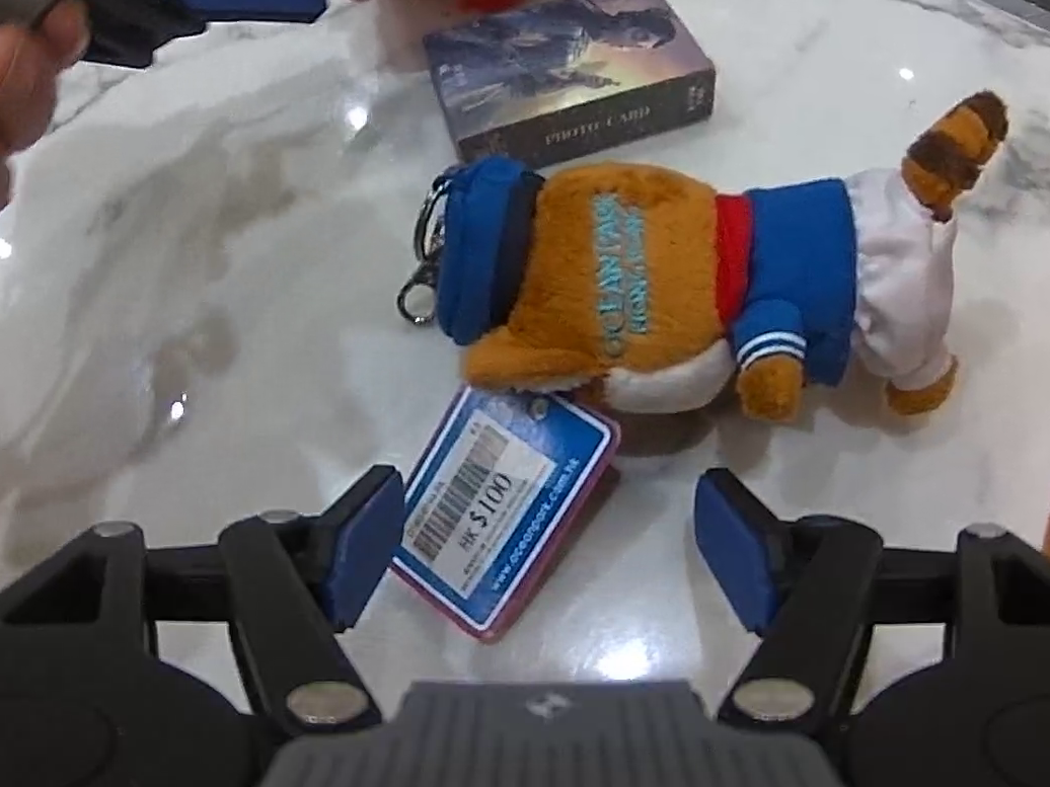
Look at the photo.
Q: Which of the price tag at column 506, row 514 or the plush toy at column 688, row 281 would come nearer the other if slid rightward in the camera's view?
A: the price tag
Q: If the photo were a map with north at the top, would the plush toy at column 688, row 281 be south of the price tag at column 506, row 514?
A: no
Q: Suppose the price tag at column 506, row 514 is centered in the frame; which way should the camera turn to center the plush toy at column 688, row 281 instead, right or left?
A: right
